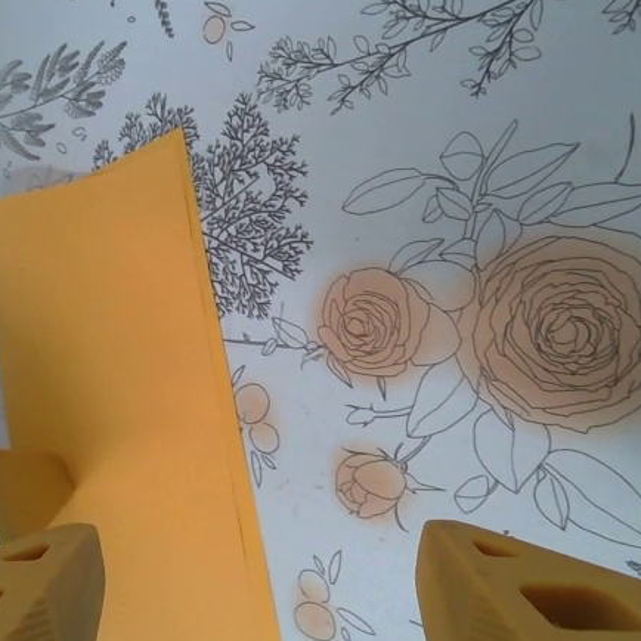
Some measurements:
Operator: How far ahead along the tool axis is the orange-yellow paper sheet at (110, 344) from the TCP? In metres, please. Format: JSON
Robot: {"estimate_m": 0.102}
Operator: Within 0.02 m, is the end effector aimed at the orange-yellow paper sheet? Format: JSON
Robot: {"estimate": false}
